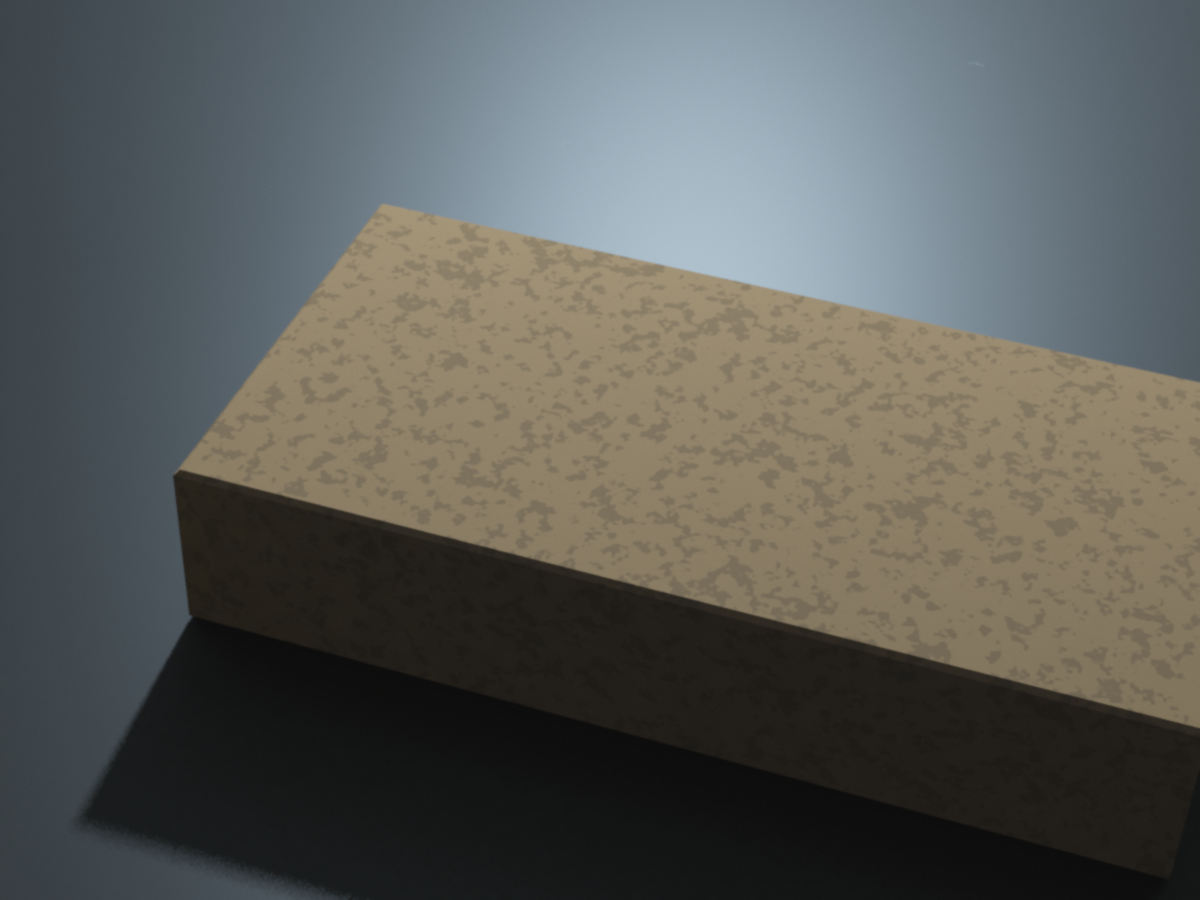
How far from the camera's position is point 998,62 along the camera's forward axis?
490 mm

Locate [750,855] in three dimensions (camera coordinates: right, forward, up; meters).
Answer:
(0.021, 0.322, -0.055)

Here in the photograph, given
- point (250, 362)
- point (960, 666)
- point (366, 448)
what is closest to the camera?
point (960, 666)

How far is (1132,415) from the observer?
0.353m

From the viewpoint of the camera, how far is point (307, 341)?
362 millimetres

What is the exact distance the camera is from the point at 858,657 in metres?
0.314

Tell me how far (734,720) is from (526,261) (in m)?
0.090

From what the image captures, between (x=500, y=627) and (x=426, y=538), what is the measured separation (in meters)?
0.017

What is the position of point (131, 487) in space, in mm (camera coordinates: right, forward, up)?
(-75, 379, -6)

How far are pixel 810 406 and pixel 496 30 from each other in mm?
173

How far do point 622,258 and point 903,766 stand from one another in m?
0.101

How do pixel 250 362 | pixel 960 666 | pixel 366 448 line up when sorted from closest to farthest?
pixel 960 666 → pixel 366 448 → pixel 250 362

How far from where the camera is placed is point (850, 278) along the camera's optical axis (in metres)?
0.429

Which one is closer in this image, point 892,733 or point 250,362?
point 892,733

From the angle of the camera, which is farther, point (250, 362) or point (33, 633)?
point (250, 362)

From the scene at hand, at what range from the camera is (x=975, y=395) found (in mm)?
356

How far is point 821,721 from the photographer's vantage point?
1.063 ft

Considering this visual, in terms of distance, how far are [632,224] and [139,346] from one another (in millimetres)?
95

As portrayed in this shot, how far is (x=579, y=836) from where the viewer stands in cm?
32.4

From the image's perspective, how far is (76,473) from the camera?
38.1 centimetres

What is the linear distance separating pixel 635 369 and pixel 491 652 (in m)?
0.051

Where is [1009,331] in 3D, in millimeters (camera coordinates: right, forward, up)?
(72, 417, 21)
